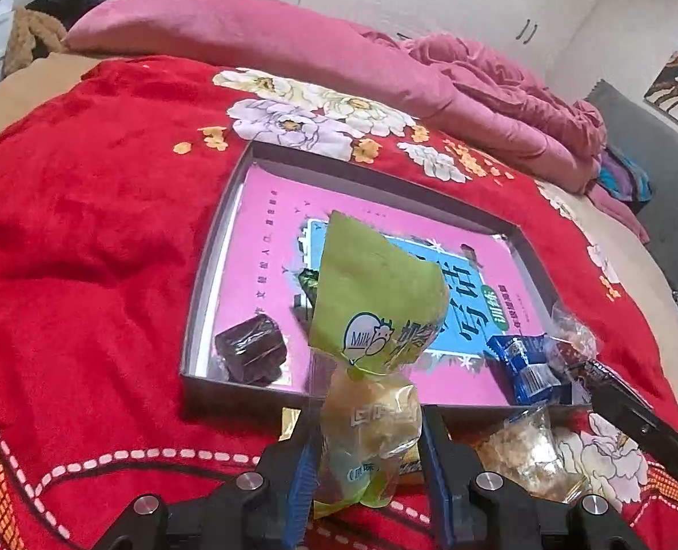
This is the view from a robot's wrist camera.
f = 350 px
distance camera the surface at (86, 238)
Use inches. Answer in JSON. Answer: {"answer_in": 7.4}
Distance from camera to the surface at (84, 221) minus distance to the surface at (403, 441): what is it in inches? Answer in JSON. Answer: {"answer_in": 4.0}
Give me the range from the camera to the surface at (401, 23). Use inches. Answer in JSON. Answer: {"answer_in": 79.9}
Ranking the surface at (637, 196) and the surface at (408, 392) by distance from the camera, which comes out farther? Answer in JSON. Answer: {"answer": "surface at (637, 196)"}
